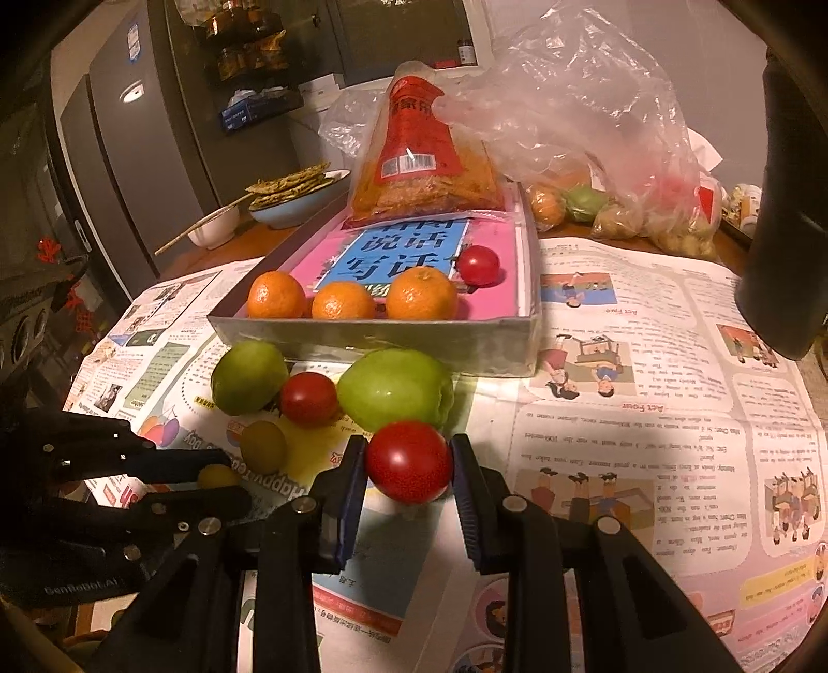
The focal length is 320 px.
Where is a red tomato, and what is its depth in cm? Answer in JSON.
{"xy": [409, 464], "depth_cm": 10.2}
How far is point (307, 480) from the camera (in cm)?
14.4
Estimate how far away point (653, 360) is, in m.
0.15
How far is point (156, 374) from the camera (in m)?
0.24
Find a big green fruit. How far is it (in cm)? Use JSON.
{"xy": [396, 389], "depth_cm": 13.1}
